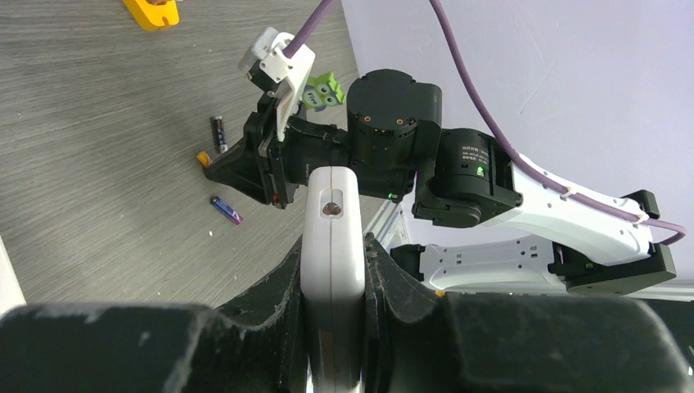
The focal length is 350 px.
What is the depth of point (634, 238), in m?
0.35
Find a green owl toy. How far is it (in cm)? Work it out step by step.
Location: (324, 94)
Endpoints: (317, 77), (326, 107)
Apparent span = √((326 - 317)² + (107 - 77)²) = 31 px
True span ≈ 4.6 cm
Distance = focal length × true span / apparent span = 350 × 4.6 / 31 = 51.9 cm
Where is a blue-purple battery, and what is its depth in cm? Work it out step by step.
Location: (223, 208)
Endpoints: (211, 198), (241, 222)
Apparent span = √((241 - 211)² + (222 - 198)²) = 38 px
True span ≈ 4.5 cm
Distance = focal length × true span / apparent span = 350 × 4.5 / 38 = 41.4 cm
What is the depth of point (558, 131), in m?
0.71
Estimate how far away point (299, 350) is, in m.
0.10
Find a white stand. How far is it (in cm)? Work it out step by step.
Location: (333, 266)
Endpoints: (300, 280), (364, 280)
Apparent span = 364 - 300 = 64 px
True span ≈ 1.6 cm
Distance = focal length × true span / apparent span = 350 × 1.6 / 64 = 8.8 cm
